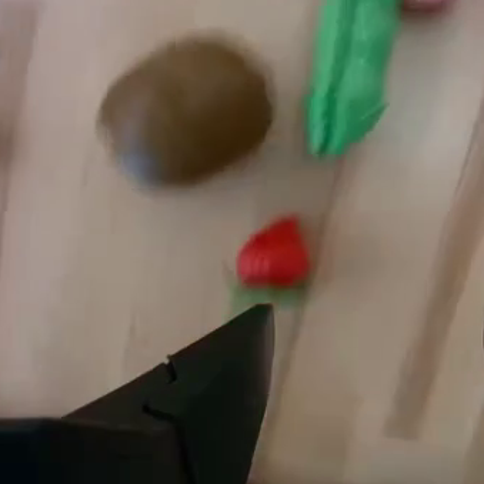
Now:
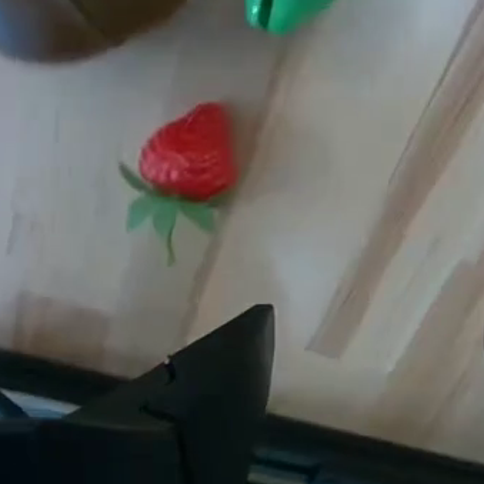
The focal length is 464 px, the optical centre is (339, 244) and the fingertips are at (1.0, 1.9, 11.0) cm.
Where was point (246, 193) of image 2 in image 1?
[317, 285]
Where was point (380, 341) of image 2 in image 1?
[452, 418]
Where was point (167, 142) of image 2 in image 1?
[257, 244]
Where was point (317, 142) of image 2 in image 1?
[371, 238]
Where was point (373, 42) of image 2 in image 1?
[404, 157]
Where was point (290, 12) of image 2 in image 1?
[343, 139]
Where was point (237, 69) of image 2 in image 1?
[305, 189]
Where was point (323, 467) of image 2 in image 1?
out of view
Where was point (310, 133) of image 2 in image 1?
[364, 232]
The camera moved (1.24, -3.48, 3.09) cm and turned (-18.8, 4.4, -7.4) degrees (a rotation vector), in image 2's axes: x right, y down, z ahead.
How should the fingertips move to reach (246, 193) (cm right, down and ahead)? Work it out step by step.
Match in image 1: (317, 285)
Lens distortion: small
Corrected for the turn = (317, 285) rotated by (18.8, -4.4, 7.4) degrees = (285, 125)
Shift in y = 125 - 193 = -68 px
Pixels from centre = 125 - 244 = -119 px
Depth = (focal length * move down - pixels from centre * move ahead) / shift = (464 * (-3.48) - (-119) * 3.09) / (-68) = (-1614.72 - (-367.71)) / (-68) = -1247.01 / (-68) = 18.3 cm
Right of the camera = (x - centre x) * depth / focal length = (246 - 339) * 18.3 / 464 = -3.7 cm
Down from the camera = (y - centre y) * depth / focal length = (193 - 244) * 18.3 / 464 = -2.0 cm
From the fingertips = (right, down, depth) - fingertips = (-3.7, -2.0, 18.3) - (1.0, 1.9, 11.0) = (-4.7, -3.9, 7.3) cm
Between the fingers? no
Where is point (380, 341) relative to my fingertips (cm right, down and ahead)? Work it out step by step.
Match in image 1: (452, 418)
Lens distortion: small
Corrected for the turn = (452, 418) rotated by (18.8, -4.4, 7.4) degrees = (397, 267)
Shift in y = 267 - 341 = -74 px
Pixels from centre = 267 - 244 = 23 px
Depth = (focal length * move down - pixels from centre * move ahead) / shift = (464 * (-3.48) - 23 * 3.09) / (-74) = (-1614.72 - 71.07) / (-74) = -1685.79 / (-74) = 22.8 cm
Right of the camera = (x - centre x) * depth / focal length = (380 - 339) * 22.8 / 464 = 2.0 cm
Down from the camera = (y - centre y) * depth / focal length = (341 - 244) * 22.8 / 464 = 4.8 cm
From the fingertips = (right, down, depth) - fingertips = (2.0, 4.8, 22.8) - (1.0, 1.9, 11.0) = (1.0, 2.9, 11.8) cm
Between the fingers? no
